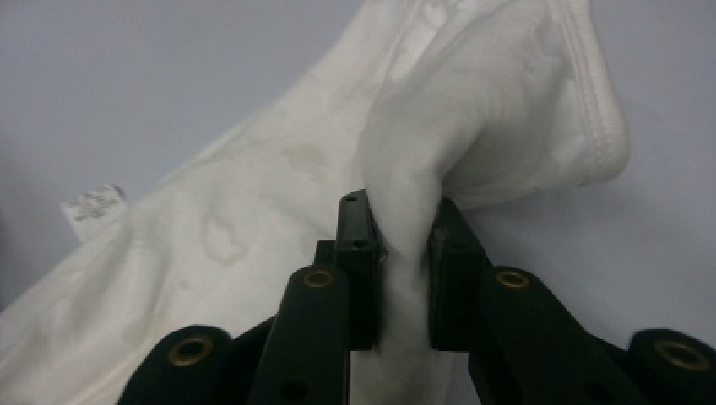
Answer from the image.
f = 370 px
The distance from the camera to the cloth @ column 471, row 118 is 0.09 metres.
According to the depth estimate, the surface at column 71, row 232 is 0.15 metres from the camera.
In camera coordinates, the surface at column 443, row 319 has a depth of 0.08 metres.
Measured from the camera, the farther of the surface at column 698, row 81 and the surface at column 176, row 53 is the surface at column 176, row 53.
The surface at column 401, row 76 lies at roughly 0.13 metres from the camera.
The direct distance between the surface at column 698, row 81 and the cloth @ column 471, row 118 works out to 0.12 metres.
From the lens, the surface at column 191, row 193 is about 0.15 metres away.
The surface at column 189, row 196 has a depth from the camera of 0.15 metres.
